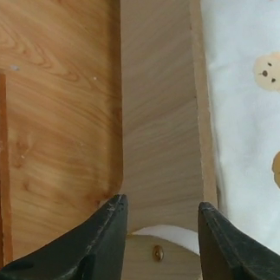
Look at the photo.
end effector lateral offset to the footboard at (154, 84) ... left: 1.1cm
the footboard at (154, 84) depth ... 28.4cm
